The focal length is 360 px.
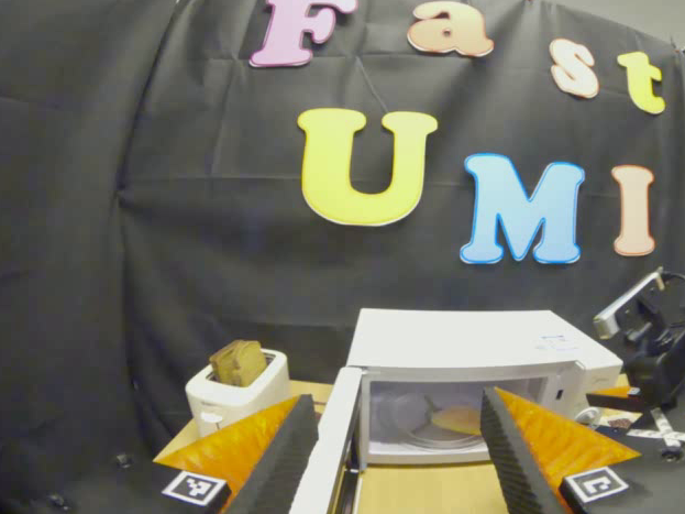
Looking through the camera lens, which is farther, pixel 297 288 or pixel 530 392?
pixel 297 288

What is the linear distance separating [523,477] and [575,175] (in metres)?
0.983

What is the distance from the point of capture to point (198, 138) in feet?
2.687

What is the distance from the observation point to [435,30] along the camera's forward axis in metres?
0.801

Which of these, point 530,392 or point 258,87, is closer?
point 530,392

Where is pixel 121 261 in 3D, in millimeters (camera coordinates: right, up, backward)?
(-608, -21, -823)

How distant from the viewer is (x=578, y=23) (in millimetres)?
750

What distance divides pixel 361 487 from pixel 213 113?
100.2cm

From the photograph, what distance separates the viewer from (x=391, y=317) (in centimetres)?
65.6

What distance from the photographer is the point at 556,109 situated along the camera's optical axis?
2.582 ft

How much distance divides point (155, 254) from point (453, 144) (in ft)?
2.764

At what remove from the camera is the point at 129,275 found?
2.766ft

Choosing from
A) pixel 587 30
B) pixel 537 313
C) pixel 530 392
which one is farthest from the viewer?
pixel 587 30

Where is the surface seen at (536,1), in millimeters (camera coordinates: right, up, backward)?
(615, 997, -749)

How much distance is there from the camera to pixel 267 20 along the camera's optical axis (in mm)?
808

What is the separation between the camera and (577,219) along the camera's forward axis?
805 mm

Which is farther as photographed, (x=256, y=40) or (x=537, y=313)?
(x=256, y=40)

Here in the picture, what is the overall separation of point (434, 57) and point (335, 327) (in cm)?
86.4

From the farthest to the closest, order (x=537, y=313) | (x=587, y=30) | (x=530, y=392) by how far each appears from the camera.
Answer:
(x=587, y=30) > (x=537, y=313) > (x=530, y=392)

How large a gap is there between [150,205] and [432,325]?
76.0cm

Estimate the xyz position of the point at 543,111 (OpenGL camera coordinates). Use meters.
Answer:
(0.555, 0.468, -0.792)

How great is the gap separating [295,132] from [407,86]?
32.8 cm

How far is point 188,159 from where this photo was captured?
0.819 meters
